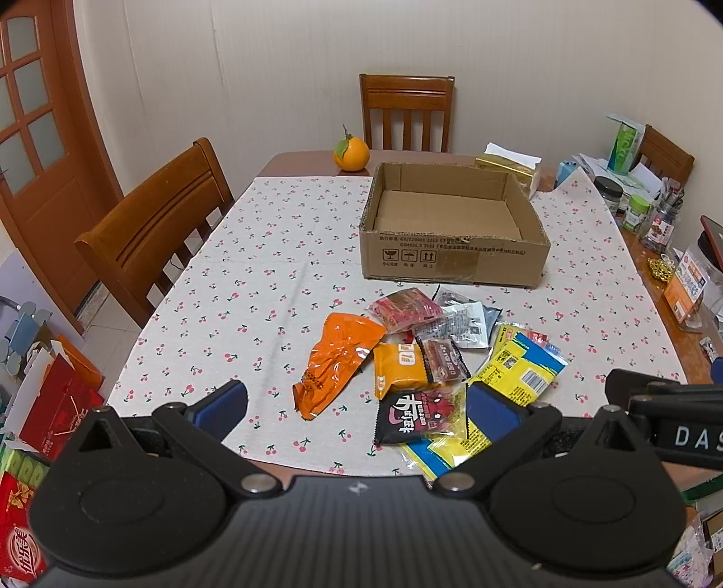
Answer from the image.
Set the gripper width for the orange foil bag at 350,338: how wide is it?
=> About 2 inches
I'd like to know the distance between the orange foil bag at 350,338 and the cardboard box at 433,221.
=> About 11 inches
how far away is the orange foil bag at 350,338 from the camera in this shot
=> About 15 inches
